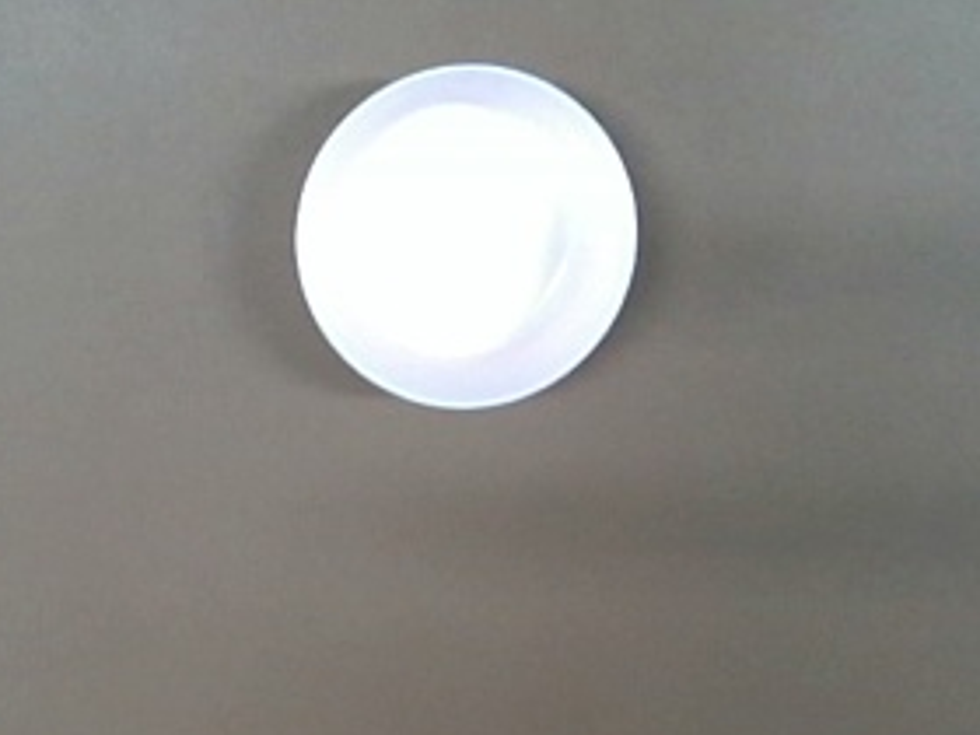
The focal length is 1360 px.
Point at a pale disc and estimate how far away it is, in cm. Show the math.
Pixel: (470, 236)
Opposite edges: (343, 360), (590, 113)
Size in the image = sqrt((590 - 343)^2 + (360 - 113)^2) = 349 px
Actual size: about 12.8 cm
Depth = focal length * actual size / size in the image = 1360 * 12.8 / 349 = 49.9 cm
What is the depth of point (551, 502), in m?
0.552
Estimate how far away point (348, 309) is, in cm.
51.6
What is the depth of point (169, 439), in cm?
54.5
